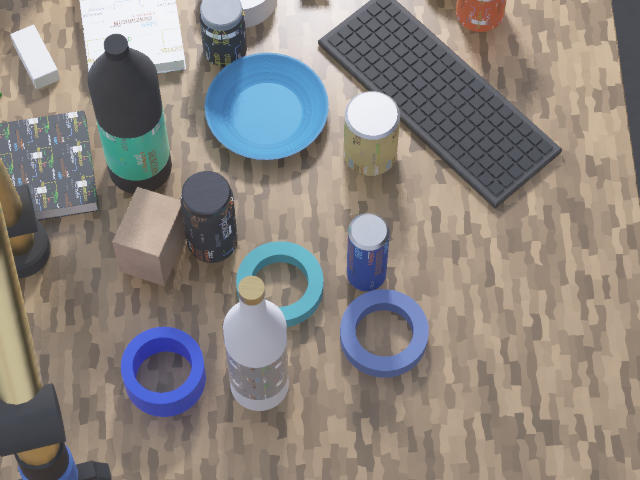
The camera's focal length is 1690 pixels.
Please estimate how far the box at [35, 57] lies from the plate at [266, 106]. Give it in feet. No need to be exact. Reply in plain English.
The estimated distance from the plate at [266, 106] to the box at [35, 57] is 1ft.
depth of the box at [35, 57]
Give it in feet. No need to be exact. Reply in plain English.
The z-distance from the camera to the box at [35, 57] is 8ft.
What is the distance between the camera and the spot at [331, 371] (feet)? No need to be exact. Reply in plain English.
The estimated depth of the spot at [331, 371] from the camera is 7ft.
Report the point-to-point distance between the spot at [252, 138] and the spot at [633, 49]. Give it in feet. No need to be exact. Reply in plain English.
As the crow flies, the spot at [252, 138] to the spot at [633, 49] is 4ft.
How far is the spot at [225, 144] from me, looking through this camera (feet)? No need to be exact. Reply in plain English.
The scene depth at the spot at [225, 144] is 8ft.
